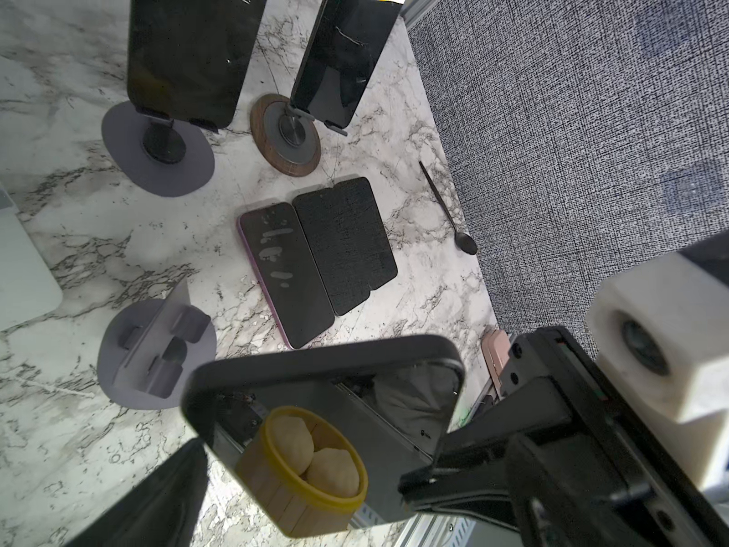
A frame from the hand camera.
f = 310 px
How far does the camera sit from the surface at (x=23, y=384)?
That's 0.190 metres.
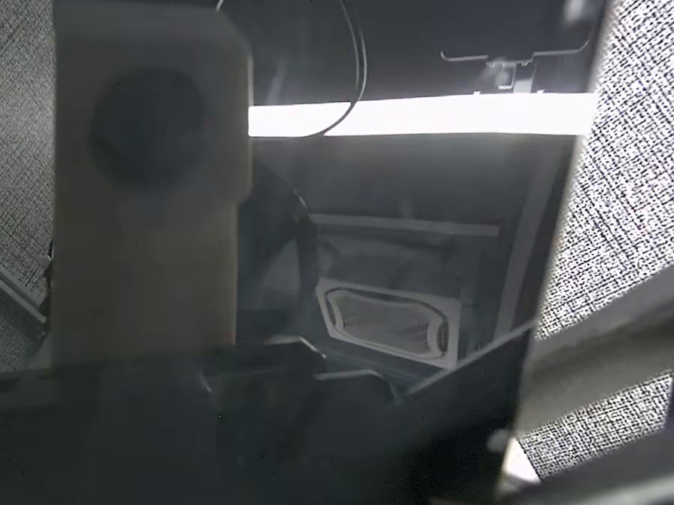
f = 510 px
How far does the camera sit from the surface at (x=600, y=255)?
That's 0.577 metres.
